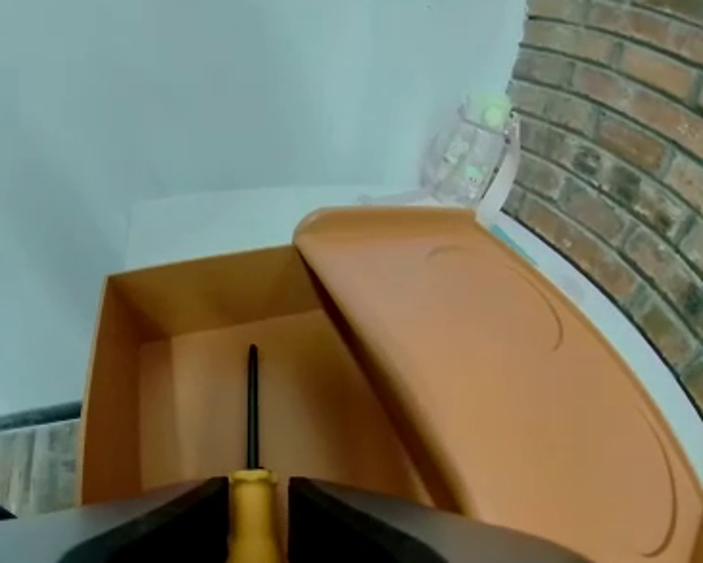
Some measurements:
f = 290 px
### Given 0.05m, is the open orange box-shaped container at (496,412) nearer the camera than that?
no

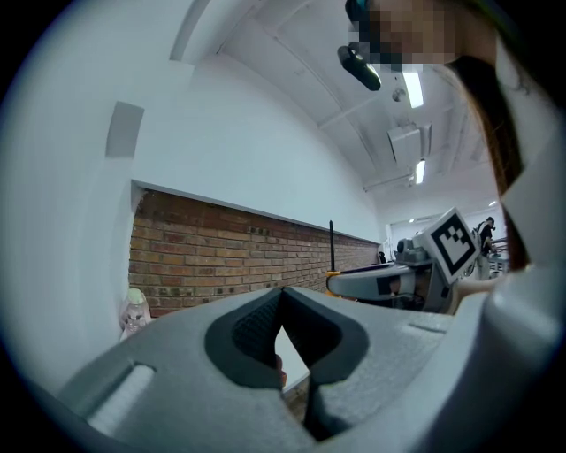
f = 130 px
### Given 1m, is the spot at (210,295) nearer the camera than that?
yes

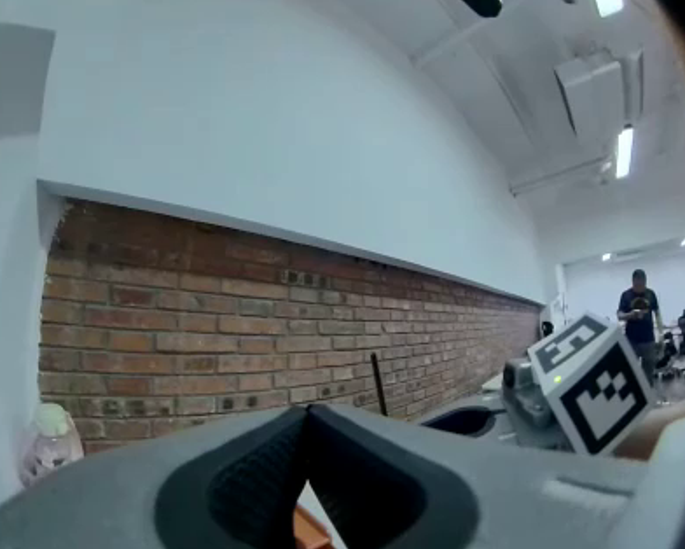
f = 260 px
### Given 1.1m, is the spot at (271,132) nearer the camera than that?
yes

